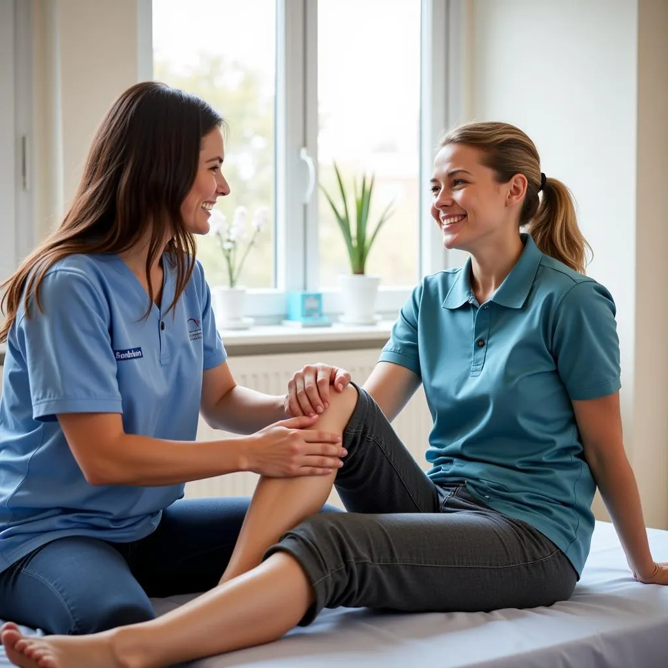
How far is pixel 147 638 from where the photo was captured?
4.08 feet

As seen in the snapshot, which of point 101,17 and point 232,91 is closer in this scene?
point 101,17

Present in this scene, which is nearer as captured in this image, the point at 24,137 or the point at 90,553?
the point at 90,553

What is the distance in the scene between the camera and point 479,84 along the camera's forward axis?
3525 millimetres

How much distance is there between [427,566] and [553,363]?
0.44m

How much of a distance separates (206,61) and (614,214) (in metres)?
1.44

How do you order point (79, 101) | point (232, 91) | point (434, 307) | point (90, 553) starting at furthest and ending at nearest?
point (232, 91) → point (79, 101) → point (434, 307) → point (90, 553)

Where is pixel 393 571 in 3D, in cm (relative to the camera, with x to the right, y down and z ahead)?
(9, 37, 145)

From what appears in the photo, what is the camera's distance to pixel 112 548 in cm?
153

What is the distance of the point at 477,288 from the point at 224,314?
1.36 metres

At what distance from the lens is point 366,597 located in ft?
4.73

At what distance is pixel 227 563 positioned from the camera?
168 cm

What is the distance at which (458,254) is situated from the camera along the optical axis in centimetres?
357

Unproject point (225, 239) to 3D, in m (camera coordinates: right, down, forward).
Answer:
(-0.36, -0.32, 3.08)

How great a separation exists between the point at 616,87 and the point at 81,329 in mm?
2108

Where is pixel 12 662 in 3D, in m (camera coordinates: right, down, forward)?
(-0.43, 0.44, 1.24)

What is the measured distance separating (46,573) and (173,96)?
81cm

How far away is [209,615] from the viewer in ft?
4.22

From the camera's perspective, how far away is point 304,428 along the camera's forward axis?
1.61 m

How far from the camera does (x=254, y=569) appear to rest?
1.36 metres

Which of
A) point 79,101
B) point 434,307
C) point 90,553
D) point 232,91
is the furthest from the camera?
point 232,91

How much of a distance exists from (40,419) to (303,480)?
43cm

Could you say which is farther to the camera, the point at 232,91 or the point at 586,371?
the point at 232,91
